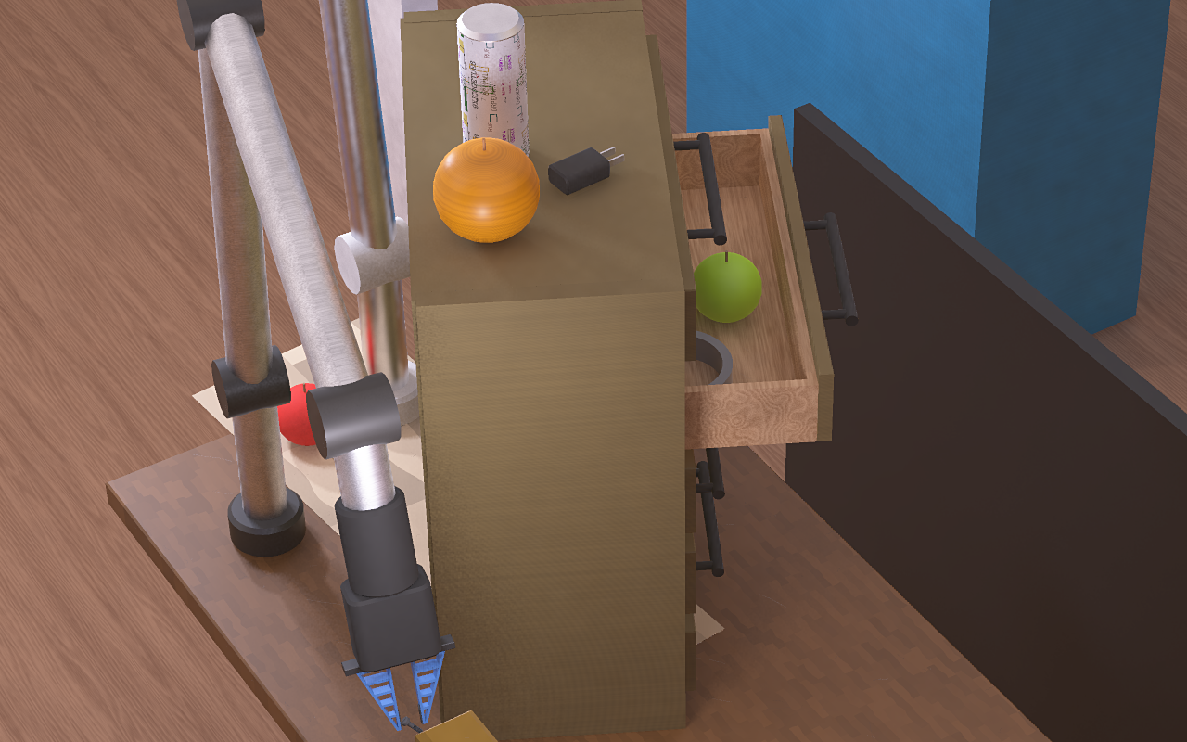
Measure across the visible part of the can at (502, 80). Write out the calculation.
Real span ≈ 5.2 cm
Endpoints: (460, 82), (526, 79)
Span in the image = √((526 − 460)² + (82 − 79)²) = 66 px
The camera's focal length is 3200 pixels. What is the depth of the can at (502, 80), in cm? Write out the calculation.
Distance = focal length × real span / span in the image = 3200 × 5.2 / 66 = 252.1 cm
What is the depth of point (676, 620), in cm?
267.9
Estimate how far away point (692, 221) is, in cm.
283.5
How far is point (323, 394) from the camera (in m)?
2.38
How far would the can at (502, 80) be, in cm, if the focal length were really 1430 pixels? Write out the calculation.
Distance = focal length × real span / span in the image = 1430 × 5.2 / 66 = 112.7 cm
